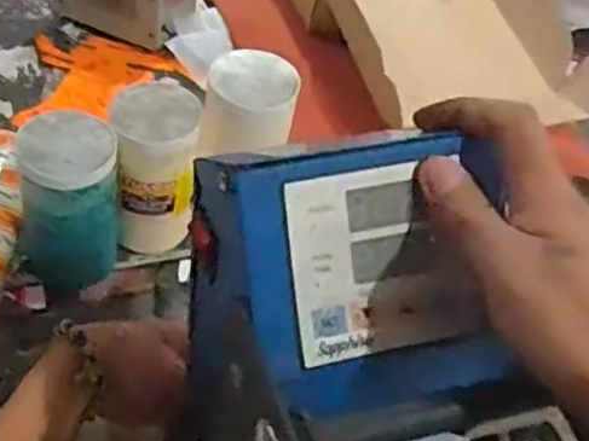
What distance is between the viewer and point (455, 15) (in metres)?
1.111

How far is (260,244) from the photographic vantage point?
32.6 cm

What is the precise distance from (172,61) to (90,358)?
0.589 metres

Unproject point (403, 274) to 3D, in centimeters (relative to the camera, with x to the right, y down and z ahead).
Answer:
(4.6, 2.3, 34.8)

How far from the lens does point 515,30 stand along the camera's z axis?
105.6 cm

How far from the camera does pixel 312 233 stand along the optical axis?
13.04 inches

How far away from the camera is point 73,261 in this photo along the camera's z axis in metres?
0.742

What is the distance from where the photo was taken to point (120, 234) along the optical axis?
2.521ft

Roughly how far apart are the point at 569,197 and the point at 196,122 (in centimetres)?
45.5

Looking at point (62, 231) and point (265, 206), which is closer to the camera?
point (265, 206)

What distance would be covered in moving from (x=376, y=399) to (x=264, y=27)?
915 mm

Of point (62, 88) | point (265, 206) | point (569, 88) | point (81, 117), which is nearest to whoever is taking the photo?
point (265, 206)

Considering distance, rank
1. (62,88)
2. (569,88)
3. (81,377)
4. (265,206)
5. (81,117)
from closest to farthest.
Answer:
(265,206) → (81,377) → (81,117) → (62,88) → (569,88)

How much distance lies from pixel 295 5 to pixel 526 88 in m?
0.325

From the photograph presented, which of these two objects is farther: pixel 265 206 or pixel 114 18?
pixel 114 18

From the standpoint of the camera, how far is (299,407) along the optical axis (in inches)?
13.34

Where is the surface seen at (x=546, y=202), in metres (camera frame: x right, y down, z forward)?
(0.097, -0.008, 0.320)

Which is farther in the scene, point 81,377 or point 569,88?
point 569,88

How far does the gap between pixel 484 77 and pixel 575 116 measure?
12.8 cm

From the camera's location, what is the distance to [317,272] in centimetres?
33.5

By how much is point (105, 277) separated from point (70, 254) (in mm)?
54

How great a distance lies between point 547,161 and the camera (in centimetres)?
32.6

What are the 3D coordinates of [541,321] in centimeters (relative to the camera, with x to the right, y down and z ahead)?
(8.6, 3.6, 29.3)
